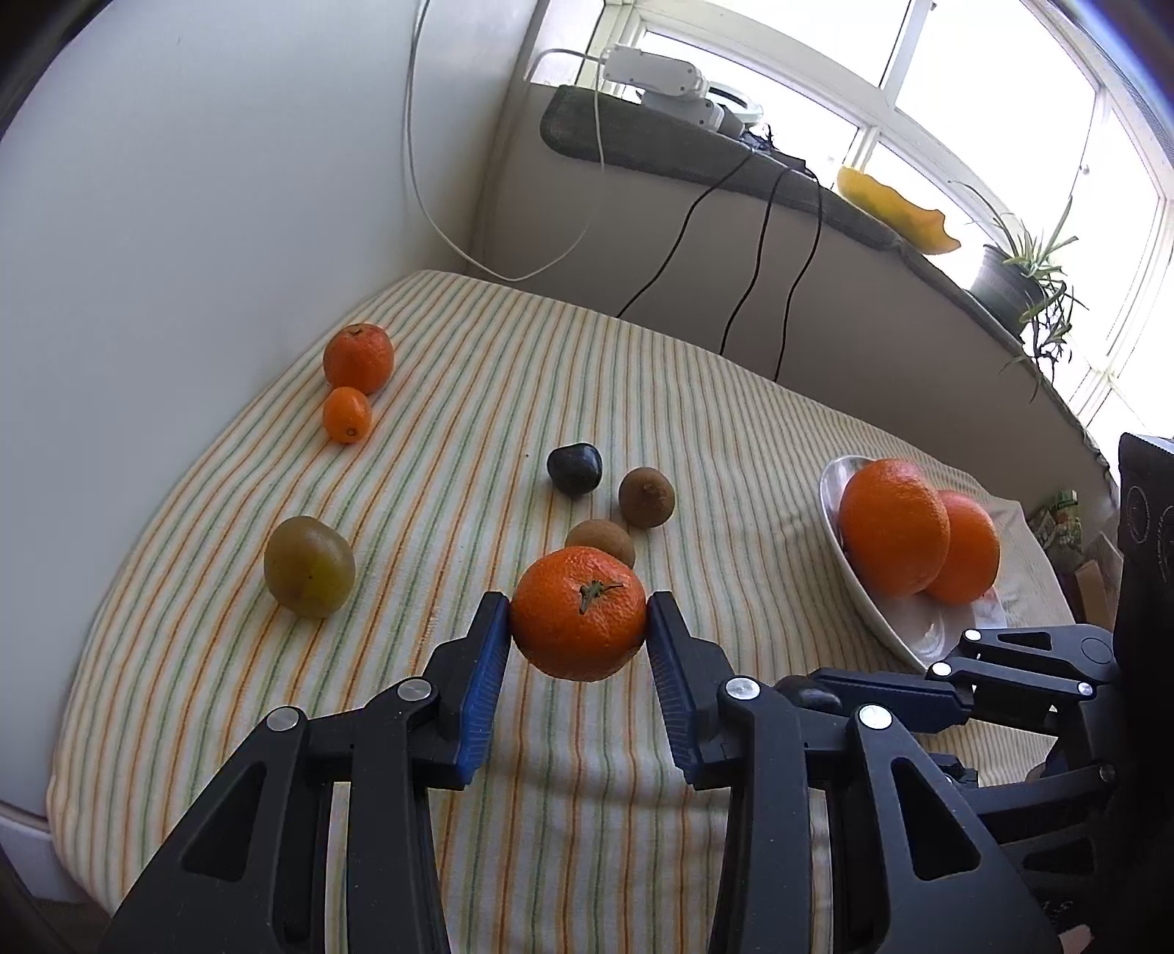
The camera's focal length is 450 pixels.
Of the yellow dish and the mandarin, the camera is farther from the yellow dish.
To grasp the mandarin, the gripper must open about 1.3in.
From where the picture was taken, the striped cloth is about 4.3in away.
